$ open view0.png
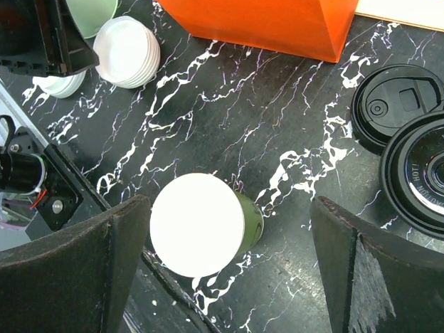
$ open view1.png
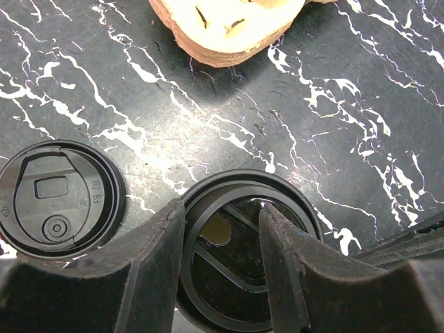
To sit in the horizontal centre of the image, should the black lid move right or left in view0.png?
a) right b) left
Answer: b
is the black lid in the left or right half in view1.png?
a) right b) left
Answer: b
